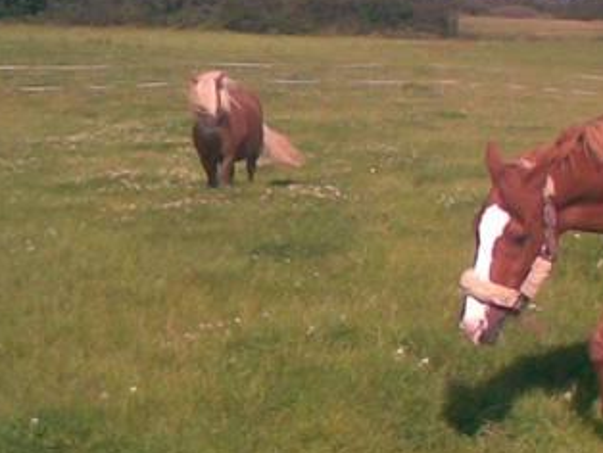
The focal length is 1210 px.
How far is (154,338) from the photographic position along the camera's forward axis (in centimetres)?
909

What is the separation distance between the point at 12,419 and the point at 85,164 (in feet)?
40.7

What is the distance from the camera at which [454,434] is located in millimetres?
7261

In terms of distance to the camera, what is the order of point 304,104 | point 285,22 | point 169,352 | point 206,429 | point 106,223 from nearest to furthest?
point 206,429 < point 169,352 < point 106,223 < point 304,104 < point 285,22

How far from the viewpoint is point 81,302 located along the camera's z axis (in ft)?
33.3

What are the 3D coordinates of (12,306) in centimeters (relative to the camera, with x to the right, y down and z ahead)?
(-233, 64, 1001)

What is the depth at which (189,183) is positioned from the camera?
1756 cm

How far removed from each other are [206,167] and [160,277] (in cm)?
656

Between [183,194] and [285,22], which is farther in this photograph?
[285,22]

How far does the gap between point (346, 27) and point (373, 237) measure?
65.2 meters

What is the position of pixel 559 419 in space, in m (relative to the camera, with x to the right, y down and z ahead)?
(1.59, 1.19, 7.47)

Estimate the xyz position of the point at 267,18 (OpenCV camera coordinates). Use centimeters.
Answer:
(-217, -1347, 7808)

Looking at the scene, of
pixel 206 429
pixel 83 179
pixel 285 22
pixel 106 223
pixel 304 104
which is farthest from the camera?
pixel 285 22

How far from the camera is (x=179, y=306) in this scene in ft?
33.0

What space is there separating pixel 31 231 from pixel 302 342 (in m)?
5.36

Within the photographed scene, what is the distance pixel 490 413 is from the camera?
299 inches

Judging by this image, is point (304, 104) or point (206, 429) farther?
point (304, 104)

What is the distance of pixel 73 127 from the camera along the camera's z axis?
25774 millimetres

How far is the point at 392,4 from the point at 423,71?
2953cm

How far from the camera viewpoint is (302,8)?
77.9m

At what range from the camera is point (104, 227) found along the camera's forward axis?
13670mm

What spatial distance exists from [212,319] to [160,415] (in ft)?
7.29

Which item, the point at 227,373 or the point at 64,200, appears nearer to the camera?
the point at 227,373
